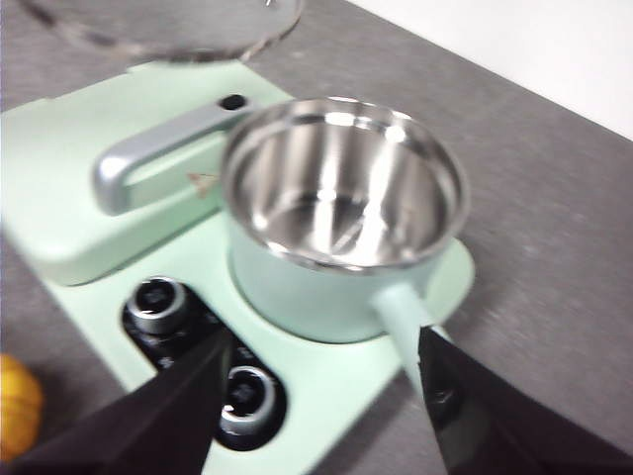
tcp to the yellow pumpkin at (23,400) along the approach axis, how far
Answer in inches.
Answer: 4.5 in
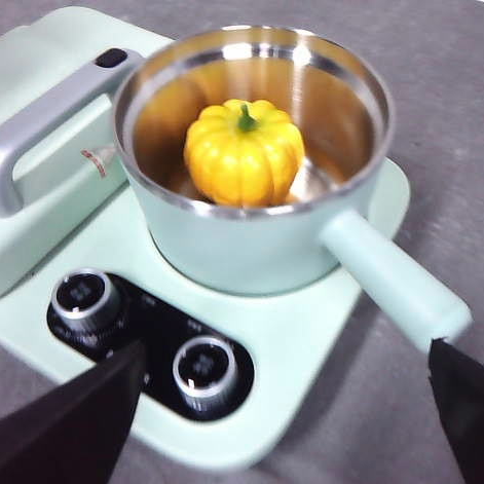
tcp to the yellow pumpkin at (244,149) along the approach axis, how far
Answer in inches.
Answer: 7.5 in
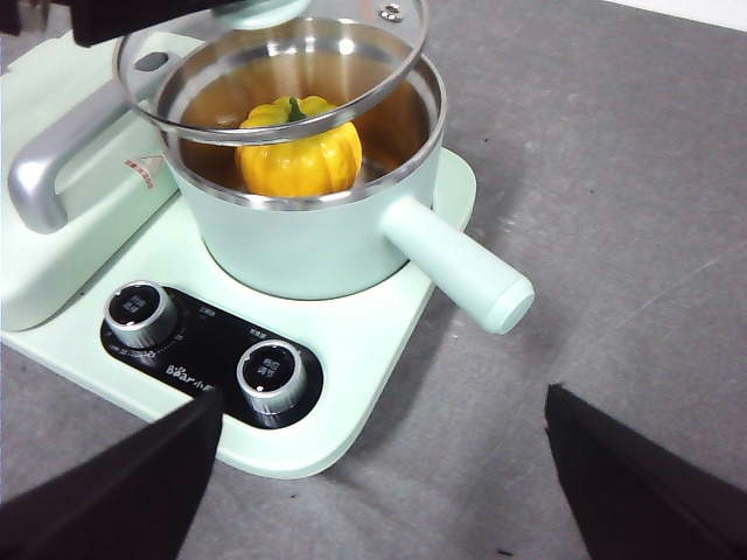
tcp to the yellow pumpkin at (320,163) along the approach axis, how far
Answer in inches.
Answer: 8.7 in
